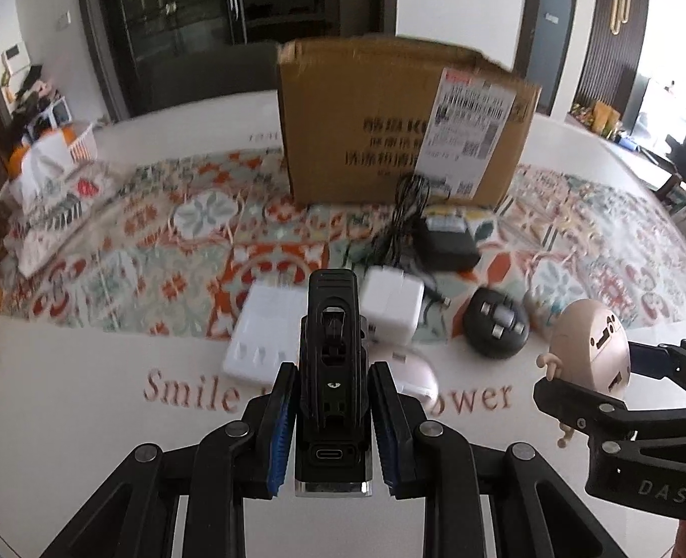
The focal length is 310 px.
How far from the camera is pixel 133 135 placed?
504 mm

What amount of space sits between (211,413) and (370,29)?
1.687 metres

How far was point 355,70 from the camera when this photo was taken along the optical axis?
0.213m

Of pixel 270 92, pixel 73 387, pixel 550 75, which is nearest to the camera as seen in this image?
pixel 73 387

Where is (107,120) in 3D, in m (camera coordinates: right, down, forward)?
(-1.365, -0.962, 1.246)

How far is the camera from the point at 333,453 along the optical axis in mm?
86

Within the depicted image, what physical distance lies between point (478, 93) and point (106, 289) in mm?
400

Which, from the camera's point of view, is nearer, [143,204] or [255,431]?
[255,431]

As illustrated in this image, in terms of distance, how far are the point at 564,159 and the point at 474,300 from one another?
0.457m

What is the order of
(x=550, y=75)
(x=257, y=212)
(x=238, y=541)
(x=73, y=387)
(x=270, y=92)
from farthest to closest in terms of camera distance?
(x=550, y=75)
(x=270, y=92)
(x=257, y=212)
(x=73, y=387)
(x=238, y=541)

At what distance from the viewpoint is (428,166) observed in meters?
0.282

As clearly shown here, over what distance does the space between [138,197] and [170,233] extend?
0.124m

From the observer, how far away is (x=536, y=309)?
22.2cm

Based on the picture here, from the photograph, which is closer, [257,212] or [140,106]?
[257,212]

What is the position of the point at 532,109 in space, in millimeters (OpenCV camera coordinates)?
(179, -162, 219)

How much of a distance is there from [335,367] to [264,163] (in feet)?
1.156

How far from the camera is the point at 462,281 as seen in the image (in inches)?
10.07

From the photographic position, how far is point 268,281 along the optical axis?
10.04 inches

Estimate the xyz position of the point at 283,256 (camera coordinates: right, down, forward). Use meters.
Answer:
(-0.053, -0.021, 0.273)

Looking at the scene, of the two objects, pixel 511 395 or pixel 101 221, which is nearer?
pixel 511 395

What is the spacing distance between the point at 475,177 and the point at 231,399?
0.980ft

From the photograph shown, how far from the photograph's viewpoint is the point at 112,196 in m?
0.350

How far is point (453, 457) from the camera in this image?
62 millimetres
